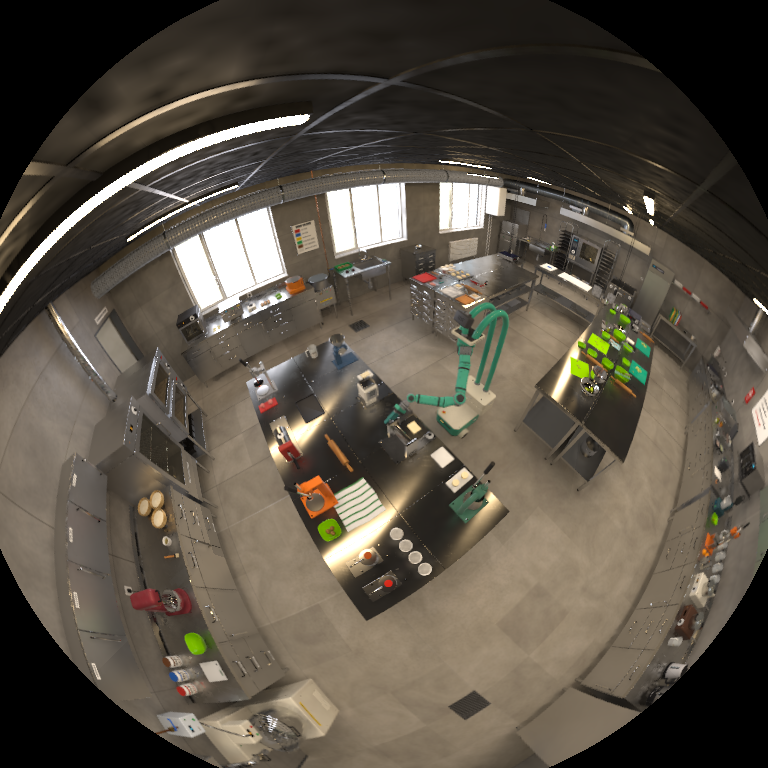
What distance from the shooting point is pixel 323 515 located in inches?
61.03

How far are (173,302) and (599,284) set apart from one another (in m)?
9.455

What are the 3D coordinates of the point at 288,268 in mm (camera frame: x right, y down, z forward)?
(-1746, -2112, 4047)

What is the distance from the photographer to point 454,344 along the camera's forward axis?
13.180ft

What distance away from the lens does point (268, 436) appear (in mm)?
2014

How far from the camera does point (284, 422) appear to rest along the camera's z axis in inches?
82.44

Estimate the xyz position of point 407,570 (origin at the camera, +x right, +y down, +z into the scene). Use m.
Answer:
(0.147, 1.166, 1.270)

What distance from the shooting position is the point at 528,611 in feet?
4.655

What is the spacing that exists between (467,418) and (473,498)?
1576 millimetres

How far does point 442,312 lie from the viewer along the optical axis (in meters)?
3.700

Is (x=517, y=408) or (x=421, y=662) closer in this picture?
(x=421, y=662)

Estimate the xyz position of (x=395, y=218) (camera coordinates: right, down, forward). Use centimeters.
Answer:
(40.6, -583.9, 755.8)

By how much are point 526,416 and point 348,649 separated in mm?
3179

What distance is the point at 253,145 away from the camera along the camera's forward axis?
1.799ft

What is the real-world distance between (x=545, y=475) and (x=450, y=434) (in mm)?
1289

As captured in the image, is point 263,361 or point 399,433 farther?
point 263,361

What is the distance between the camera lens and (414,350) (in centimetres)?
397.1

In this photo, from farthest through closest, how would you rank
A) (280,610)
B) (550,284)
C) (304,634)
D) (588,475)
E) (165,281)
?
1. (550,284)
2. (165,281)
3. (588,475)
4. (280,610)
5. (304,634)

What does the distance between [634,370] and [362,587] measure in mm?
3949

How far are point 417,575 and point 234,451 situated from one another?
9.109ft

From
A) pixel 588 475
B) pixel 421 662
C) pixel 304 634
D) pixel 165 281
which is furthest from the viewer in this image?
pixel 165 281

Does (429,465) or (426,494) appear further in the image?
(429,465)

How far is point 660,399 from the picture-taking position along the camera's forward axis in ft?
9.074
